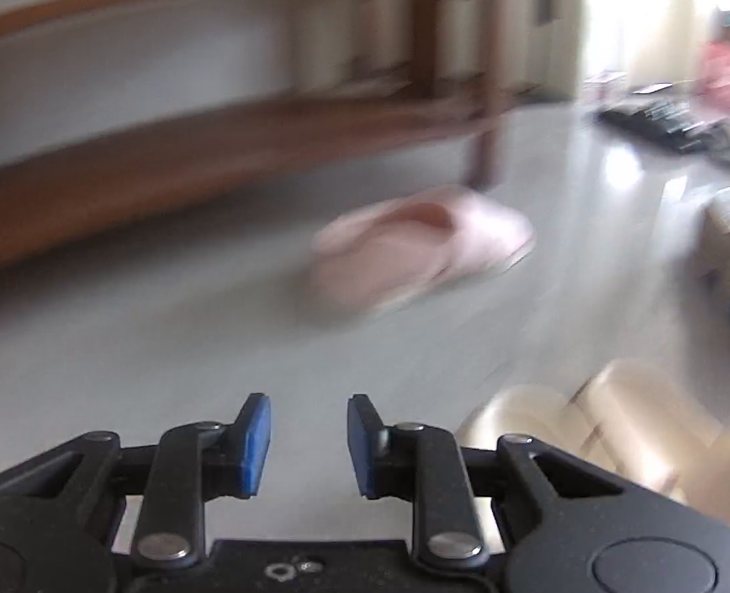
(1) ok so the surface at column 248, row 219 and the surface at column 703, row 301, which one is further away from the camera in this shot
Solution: the surface at column 248, row 219
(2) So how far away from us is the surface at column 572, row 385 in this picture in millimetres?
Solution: 390 millimetres
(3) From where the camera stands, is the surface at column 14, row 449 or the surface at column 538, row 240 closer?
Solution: the surface at column 14, row 449
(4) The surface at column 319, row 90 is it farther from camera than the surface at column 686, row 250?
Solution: yes
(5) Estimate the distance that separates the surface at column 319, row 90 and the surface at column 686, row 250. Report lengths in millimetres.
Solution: 615 millimetres
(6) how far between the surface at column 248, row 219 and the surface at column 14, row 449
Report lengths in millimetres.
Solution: 398 millimetres
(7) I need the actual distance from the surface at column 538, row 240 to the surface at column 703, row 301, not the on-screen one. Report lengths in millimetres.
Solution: 223 millimetres
